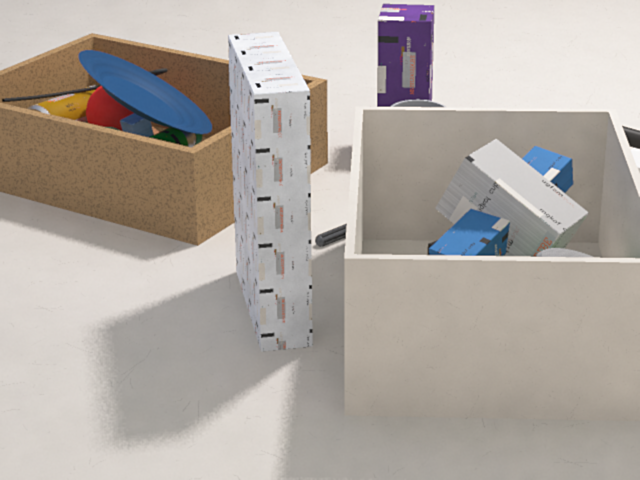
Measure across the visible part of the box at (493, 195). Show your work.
Real size ~ 13.0 cm
Edges: (459, 168), (558, 247)
Size in pixels = sqrt((558 - 459)**2 + (247 - 168)**2) = 127 px
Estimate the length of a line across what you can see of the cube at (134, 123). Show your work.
Real size ~ 4.0 cm
Edges: (120, 120), (151, 128)
Size in pixels = sqrt((151 - 120)**2 + (128 - 120)**2) = 32 px
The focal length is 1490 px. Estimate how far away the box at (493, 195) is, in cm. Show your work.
Depth = focal length * real size / size in pixels = 1490 * 13.0 / 127 = 152.5 cm
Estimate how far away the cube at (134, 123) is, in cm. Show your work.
Depth = focal length * real size / size in pixels = 1490 * 4.0 / 32 = 186.2 cm
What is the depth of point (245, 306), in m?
1.649
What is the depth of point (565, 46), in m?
2.468
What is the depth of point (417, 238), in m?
1.791
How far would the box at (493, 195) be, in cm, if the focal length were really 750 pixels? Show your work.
Depth = focal length * real size / size in pixels = 750 * 13.0 / 127 = 76.8 cm
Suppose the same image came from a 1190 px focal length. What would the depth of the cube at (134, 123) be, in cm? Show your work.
Depth = focal length * real size / size in pixels = 1190 * 4.0 / 32 = 148.8 cm
